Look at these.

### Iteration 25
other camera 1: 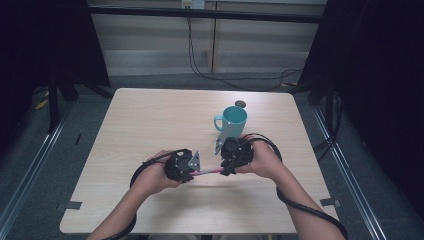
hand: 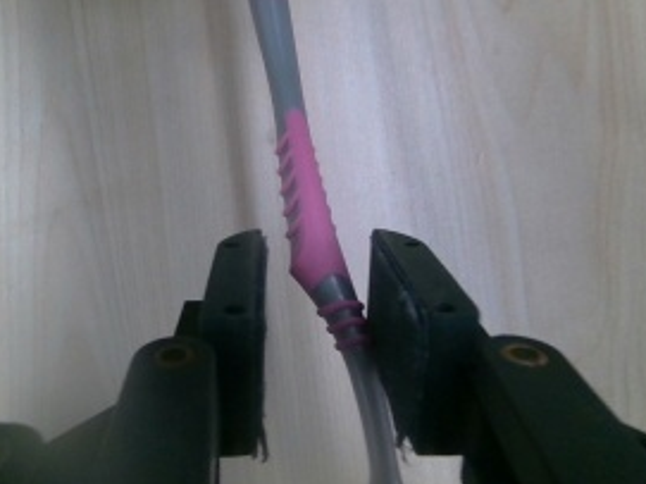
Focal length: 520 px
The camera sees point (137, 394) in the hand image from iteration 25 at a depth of 6.2 centimeters.

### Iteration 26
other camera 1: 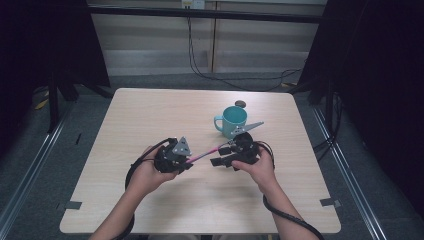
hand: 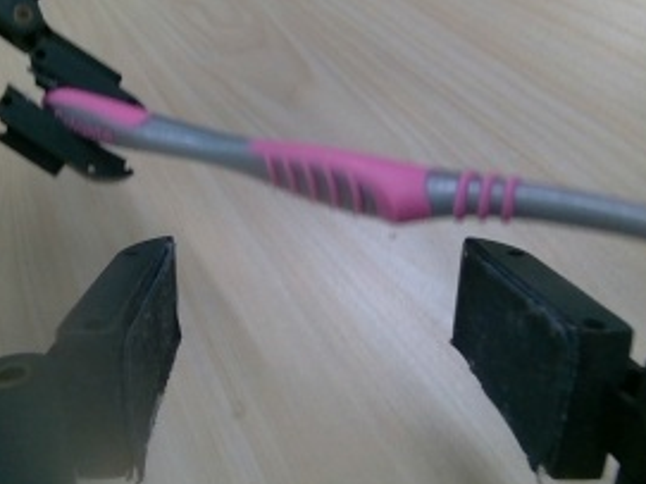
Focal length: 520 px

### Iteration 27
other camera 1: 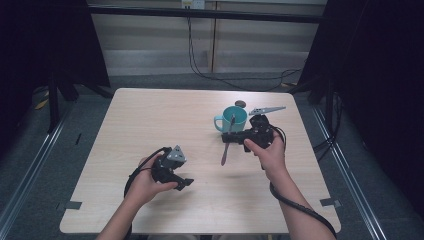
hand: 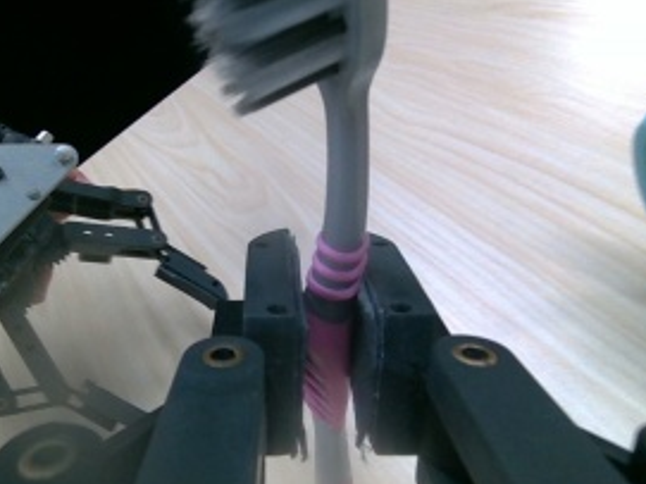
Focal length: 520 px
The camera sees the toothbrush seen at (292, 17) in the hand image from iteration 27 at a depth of 6.2 centimeters.
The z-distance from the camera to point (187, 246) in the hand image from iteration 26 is 22.7 centimeters.
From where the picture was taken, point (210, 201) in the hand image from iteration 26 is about 23.7 centimeters away.
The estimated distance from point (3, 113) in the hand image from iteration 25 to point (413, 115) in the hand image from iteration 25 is 14.8 centimeters.
